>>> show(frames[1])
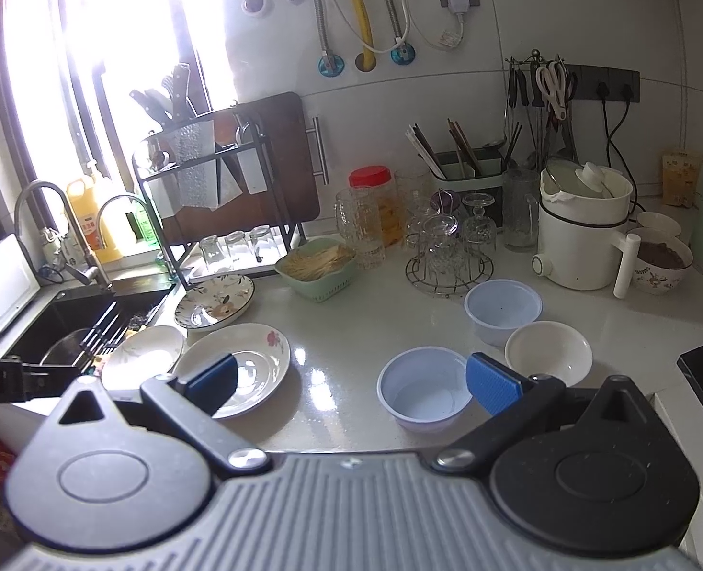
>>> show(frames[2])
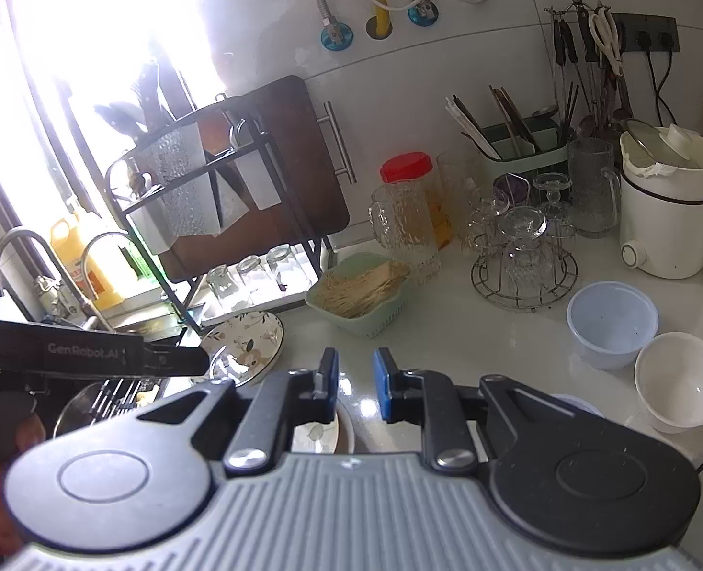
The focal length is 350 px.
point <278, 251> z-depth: 64.1 cm
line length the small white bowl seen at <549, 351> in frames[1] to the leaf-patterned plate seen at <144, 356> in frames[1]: 71.4 cm
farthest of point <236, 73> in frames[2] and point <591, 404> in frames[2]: point <236, 73> in frames[2]
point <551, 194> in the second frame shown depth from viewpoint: 44.3 cm
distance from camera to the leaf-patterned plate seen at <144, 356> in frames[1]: 61.3 cm
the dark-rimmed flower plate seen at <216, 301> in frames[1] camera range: 72.9 cm
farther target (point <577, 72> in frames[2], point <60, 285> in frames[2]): point <60, 285> in frames[2]
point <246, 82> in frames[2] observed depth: 55.7 cm
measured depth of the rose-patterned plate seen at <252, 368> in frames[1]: 53.9 cm
